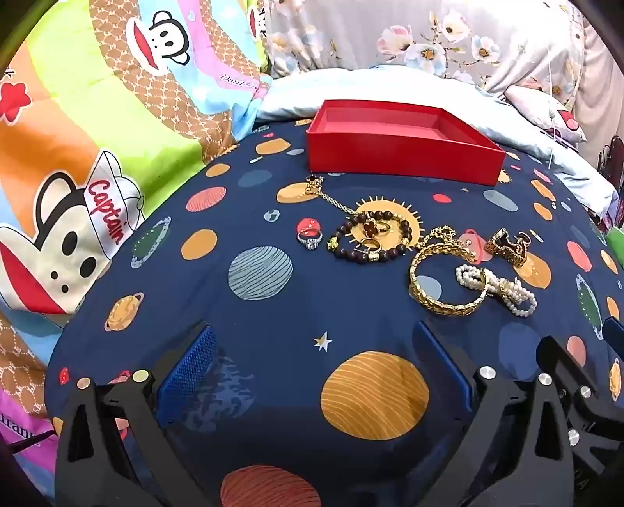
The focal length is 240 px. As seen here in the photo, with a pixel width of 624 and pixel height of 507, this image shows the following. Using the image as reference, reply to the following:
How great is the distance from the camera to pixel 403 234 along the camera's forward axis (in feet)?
0.599

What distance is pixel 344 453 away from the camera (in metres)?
0.084

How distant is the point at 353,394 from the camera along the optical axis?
4.18 inches

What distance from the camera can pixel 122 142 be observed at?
20.2 cm

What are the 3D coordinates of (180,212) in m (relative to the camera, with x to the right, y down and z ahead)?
(-0.147, -0.046, 0.237)

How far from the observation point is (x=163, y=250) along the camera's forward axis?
0.635 feet

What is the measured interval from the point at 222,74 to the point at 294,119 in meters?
0.283

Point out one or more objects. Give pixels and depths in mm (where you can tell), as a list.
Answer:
- gold watch (507, 246): 154 mm
- gold bangle (445, 281)
- empty red box (402, 156): 233 mm
- cartoon monkey quilt (98, 137)
- silver ring (310, 238)
- pearl bracelet (499, 289)

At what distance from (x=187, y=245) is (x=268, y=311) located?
10.7 centimetres

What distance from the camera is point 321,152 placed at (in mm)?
246

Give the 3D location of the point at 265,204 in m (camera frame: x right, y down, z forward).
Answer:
(-0.045, -0.049, 0.229)

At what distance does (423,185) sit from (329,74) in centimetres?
94.8

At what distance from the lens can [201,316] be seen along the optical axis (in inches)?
5.66

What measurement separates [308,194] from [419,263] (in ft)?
0.420

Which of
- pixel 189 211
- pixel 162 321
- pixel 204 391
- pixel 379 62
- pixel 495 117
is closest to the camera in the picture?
pixel 204 391

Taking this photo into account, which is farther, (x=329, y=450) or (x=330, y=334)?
(x=330, y=334)

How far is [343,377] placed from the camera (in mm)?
113

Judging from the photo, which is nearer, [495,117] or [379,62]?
[495,117]
